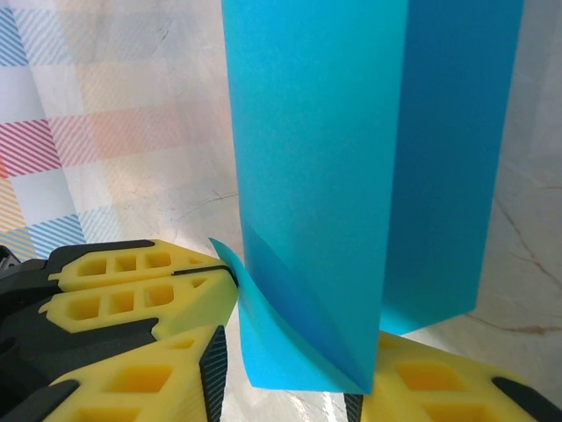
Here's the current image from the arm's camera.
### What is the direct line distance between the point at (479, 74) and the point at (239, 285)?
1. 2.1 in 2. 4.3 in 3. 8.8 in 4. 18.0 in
2. 4.3 in

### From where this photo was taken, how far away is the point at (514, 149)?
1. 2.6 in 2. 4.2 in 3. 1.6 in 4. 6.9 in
1. 2.6 in

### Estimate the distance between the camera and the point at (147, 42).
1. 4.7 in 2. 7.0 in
2. 7.0 in

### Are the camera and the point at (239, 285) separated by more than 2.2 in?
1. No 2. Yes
2. Yes

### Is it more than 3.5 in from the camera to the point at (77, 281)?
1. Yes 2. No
1. Yes

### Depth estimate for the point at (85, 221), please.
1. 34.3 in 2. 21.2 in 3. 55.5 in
2. 21.2 in

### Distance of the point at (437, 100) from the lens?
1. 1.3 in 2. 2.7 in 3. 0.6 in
2. 2.7 in

